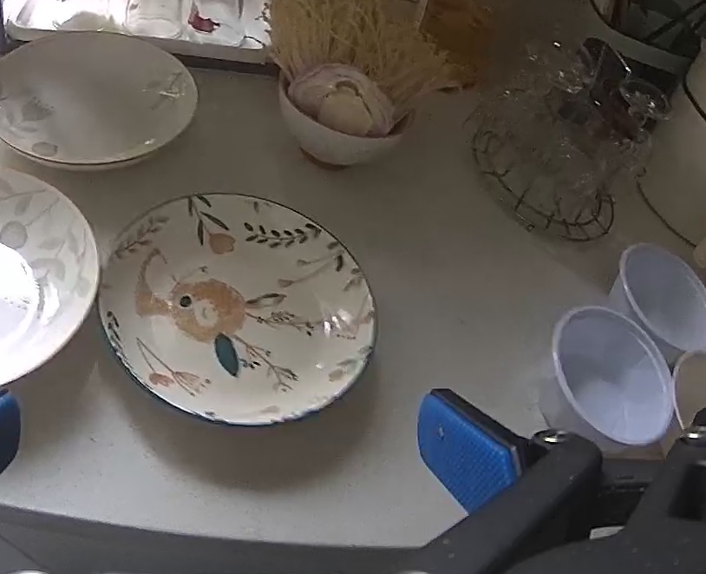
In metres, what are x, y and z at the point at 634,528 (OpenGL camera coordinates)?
(0.038, -0.031, -0.075)

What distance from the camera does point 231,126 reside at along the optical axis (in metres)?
0.57

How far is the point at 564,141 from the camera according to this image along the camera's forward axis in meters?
0.55

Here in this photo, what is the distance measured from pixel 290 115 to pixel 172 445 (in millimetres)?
277

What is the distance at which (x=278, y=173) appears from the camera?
0.55m

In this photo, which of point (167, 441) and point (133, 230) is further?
point (133, 230)

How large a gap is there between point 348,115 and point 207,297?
7.02 inches

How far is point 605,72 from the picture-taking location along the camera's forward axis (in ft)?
1.95

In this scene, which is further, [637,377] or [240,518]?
[637,377]

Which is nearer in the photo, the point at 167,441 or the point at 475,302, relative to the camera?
the point at 167,441

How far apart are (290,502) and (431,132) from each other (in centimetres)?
41.2

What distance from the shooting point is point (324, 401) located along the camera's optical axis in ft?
1.29

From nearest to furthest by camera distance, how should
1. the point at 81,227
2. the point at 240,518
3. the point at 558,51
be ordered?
the point at 240,518 → the point at 81,227 → the point at 558,51

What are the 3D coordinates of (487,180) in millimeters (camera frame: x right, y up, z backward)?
(134, 102, -625)

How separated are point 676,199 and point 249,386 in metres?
0.53

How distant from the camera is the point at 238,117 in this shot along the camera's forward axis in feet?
1.89

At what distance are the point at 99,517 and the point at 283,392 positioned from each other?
140 millimetres

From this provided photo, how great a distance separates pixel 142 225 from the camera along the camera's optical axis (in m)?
0.43

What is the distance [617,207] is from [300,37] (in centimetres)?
39.3

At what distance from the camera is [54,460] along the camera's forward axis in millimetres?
343

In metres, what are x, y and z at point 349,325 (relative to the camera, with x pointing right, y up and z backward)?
(-0.002, -0.026, -0.448)

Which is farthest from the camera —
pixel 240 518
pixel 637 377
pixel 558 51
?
pixel 558 51

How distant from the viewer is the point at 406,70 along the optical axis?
53.6 centimetres
